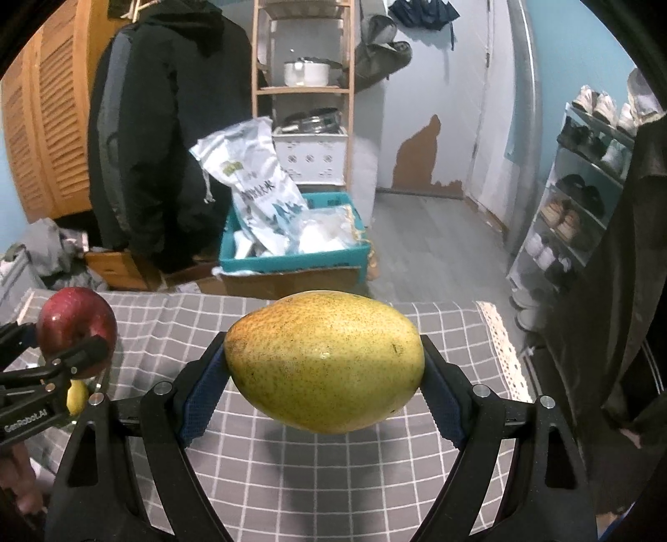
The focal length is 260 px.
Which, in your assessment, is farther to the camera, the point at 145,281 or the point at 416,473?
the point at 145,281

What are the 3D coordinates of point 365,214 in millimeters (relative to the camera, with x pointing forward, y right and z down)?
(1254, 215, -277)

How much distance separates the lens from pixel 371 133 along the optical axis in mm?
978

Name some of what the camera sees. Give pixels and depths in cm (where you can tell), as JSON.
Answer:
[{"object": "yellow-green mango", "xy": [325, 361], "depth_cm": 8.1}, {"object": "apple", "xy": [77, 325]}]

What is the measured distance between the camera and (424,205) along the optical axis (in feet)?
5.08

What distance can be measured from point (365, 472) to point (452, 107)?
1.80 metres

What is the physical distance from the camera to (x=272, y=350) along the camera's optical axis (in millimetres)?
86

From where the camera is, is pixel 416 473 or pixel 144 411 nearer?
pixel 144 411

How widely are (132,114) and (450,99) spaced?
1648mm

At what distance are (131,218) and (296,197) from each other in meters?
0.47

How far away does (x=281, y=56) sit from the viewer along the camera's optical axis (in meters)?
0.74

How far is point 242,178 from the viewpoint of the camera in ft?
1.79

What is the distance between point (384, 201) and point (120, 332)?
1.53m

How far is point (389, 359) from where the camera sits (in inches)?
3.30

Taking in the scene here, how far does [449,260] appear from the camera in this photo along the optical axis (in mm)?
1133

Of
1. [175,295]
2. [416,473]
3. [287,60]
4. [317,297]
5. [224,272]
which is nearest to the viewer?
[317,297]

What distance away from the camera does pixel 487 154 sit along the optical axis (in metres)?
1.34

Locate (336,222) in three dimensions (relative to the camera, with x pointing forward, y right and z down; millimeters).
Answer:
(600, 32, -112)
